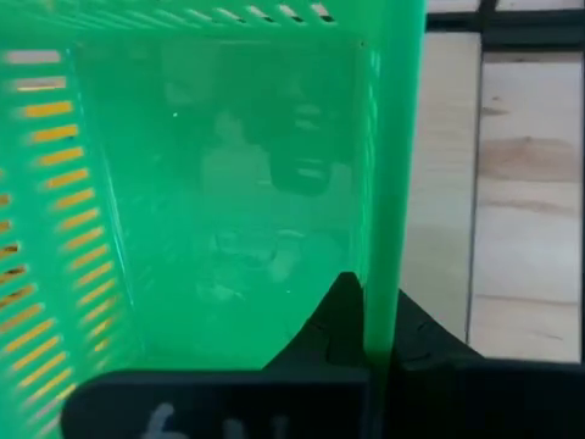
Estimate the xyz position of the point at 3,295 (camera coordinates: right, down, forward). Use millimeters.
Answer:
(-107, 28, 150)

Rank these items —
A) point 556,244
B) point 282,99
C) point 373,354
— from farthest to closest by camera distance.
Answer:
point 556,244 > point 282,99 > point 373,354

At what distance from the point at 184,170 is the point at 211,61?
0.153 ft

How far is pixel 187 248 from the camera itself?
0.19 meters

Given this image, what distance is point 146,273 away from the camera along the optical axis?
196 millimetres

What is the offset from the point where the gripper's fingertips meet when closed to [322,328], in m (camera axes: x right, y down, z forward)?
(-0.012, 0.001, -0.038)

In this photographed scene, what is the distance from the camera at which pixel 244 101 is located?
162 mm

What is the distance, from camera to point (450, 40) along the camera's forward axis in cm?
24.3

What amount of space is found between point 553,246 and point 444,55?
0.14m

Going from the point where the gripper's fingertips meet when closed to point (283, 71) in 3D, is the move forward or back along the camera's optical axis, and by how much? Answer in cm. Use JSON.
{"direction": "forward", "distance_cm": 4.8}

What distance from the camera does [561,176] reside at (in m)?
0.25

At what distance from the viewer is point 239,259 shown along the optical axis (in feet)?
0.59

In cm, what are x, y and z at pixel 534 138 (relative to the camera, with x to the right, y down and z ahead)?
(16.3, -5.5, 25.6)

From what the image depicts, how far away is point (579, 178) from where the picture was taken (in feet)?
0.81

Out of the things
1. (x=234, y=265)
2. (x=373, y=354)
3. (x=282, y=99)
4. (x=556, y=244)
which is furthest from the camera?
(x=556, y=244)

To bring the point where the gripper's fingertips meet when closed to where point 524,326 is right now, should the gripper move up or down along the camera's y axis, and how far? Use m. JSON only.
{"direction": "down", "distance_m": 0.049}

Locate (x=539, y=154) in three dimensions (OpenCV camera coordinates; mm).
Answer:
(165, -44, 254)

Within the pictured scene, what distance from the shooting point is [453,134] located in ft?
0.77

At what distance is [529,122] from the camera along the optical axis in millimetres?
258

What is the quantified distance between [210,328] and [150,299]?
34mm

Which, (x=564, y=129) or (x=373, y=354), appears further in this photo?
(x=564, y=129)

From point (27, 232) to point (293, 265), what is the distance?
10.7 centimetres

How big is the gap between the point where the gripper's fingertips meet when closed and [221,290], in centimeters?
9.5

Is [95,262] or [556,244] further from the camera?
[556,244]

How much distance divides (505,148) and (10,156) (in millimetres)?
274

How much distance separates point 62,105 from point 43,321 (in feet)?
0.30

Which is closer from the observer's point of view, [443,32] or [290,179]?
[290,179]
